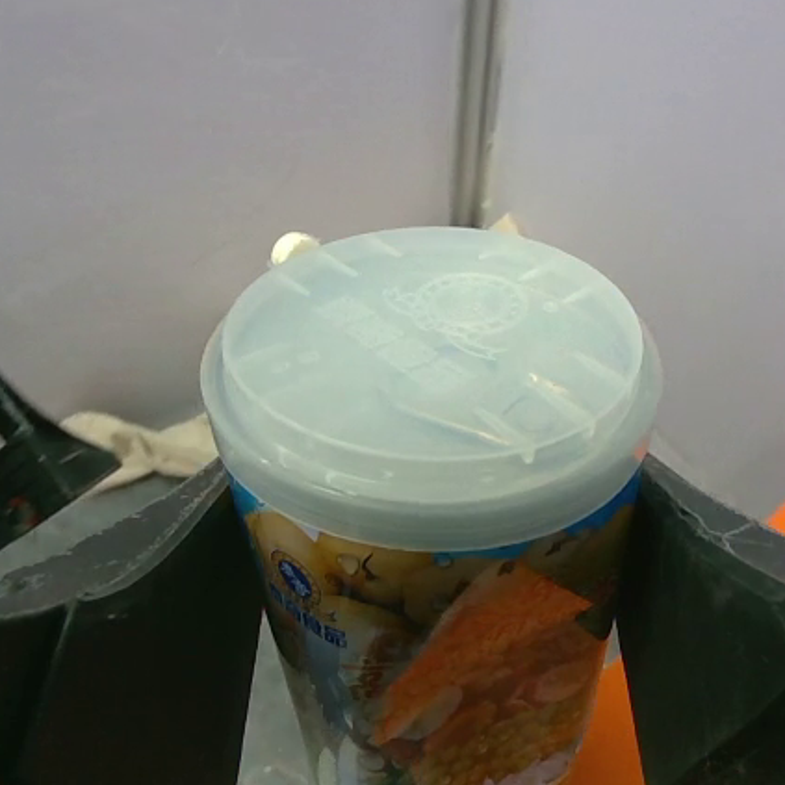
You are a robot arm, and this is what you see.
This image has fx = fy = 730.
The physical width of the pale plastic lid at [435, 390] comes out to 6 cm.
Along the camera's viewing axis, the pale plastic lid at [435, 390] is 9 cm out.
